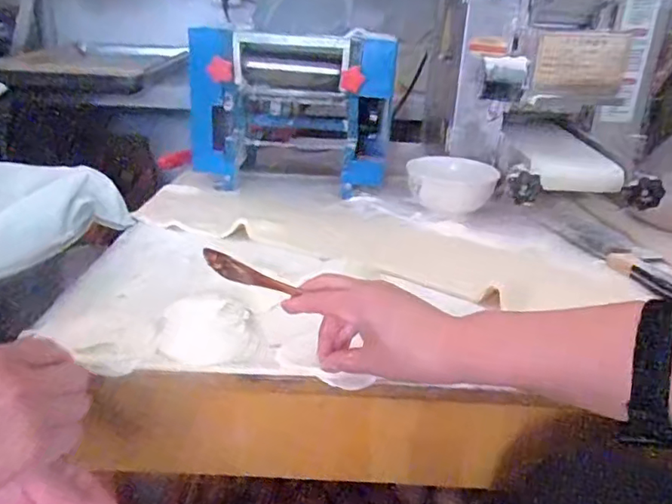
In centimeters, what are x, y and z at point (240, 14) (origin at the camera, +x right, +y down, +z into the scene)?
(-26.5, -65.7, 155.6)

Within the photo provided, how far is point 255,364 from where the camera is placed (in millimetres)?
508

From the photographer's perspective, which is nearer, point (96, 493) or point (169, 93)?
point (96, 493)

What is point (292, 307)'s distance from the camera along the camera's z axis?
47.1 cm

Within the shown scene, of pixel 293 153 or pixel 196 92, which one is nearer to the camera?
pixel 196 92

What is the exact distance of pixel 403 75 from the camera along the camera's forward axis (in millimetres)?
1294

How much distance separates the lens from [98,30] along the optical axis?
166.4 centimetres

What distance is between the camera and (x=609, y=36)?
74.7 centimetres

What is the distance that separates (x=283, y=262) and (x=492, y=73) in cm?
40.0

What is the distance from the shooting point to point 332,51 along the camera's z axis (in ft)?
2.770

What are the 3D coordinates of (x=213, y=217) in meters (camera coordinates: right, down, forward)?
(-0.175, -0.049, 0.805)

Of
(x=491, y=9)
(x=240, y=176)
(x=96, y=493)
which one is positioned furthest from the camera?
(x=240, y=176)

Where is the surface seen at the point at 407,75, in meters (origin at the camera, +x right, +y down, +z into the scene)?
(0.165, -0.405, 1.290)

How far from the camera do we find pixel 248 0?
1.503 metres

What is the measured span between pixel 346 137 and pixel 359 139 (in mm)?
25

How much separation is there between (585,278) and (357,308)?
39.3 cm

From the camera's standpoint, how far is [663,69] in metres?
0.972

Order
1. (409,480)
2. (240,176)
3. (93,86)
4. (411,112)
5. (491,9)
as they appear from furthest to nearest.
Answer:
(411,112) → (93,86) → (240,176) → (491,9) → (409,480)

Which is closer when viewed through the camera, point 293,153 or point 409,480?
point 409,480

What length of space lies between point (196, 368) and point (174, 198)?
17.39 inches

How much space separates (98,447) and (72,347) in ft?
0.377

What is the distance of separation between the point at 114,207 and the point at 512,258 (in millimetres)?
547

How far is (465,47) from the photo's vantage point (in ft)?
2.859
